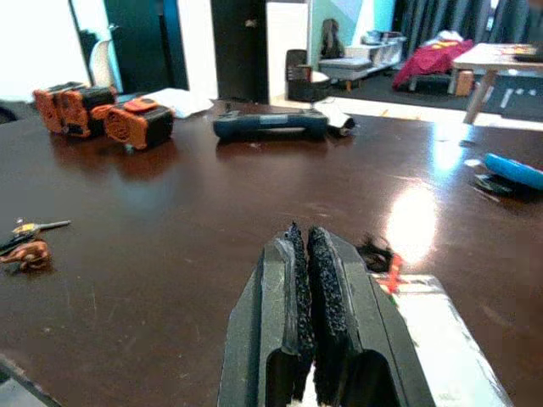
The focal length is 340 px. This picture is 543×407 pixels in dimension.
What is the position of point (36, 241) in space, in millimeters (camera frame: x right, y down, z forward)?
(-230, 42, 334)

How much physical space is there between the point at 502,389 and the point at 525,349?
0.039 meters

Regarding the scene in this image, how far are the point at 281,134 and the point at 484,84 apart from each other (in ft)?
3.564

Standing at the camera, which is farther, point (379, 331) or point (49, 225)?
point (49, 225)

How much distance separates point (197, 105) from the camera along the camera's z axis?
754 millimetres

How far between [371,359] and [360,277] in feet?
0.067

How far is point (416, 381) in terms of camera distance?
0.207 ft

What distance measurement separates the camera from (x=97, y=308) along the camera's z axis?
256 millimetres

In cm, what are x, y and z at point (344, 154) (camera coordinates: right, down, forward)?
(11.1, -6.7, 52.3)

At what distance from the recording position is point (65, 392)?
0.198 m

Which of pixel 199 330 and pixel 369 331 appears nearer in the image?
pixel 369 331

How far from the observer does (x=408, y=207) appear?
0.380m

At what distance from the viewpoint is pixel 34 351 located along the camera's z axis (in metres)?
0.225

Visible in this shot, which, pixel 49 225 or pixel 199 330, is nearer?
pixel 199 330

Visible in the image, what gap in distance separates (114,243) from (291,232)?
0.281 m

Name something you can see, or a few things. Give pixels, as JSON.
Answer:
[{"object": "small clear bag", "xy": [433, 326]}]

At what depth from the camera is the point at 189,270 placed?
29.2cm

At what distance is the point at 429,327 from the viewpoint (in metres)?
0.225
